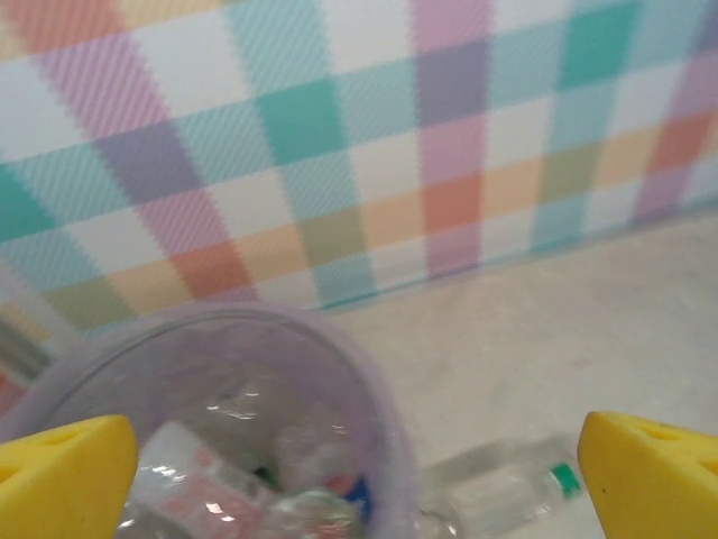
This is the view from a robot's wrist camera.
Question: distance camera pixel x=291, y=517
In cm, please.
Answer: 24.7 centimetres or so.

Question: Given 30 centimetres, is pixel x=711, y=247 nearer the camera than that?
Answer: No.

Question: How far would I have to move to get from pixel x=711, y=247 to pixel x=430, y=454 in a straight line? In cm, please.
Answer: Approximately 52.5 centimetres.

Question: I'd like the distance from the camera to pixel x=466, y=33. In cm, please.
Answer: Roughly 45.8 centimetres.

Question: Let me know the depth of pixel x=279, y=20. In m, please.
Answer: Around 0.412 metres.

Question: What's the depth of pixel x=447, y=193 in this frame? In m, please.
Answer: Estimated at 0.604 metres.

